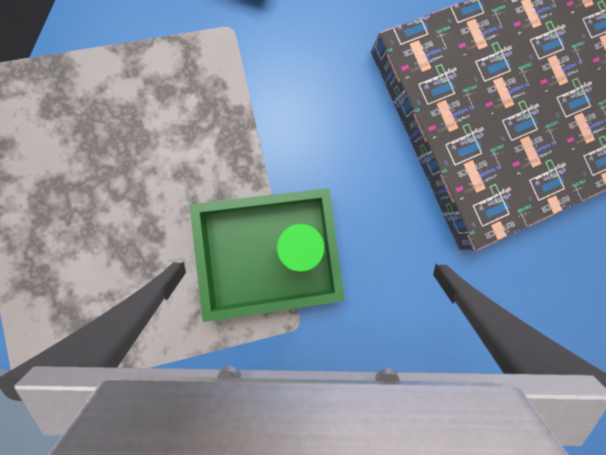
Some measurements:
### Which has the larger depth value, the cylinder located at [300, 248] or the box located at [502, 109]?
the box

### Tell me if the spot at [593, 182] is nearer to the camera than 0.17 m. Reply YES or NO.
NO

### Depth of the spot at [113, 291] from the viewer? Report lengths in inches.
approximately 9.1 in

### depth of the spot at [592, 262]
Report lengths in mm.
approximately 264 mm

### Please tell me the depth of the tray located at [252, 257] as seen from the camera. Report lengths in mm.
approximately 238 mm

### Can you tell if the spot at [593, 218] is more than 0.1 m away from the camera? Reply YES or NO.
YES

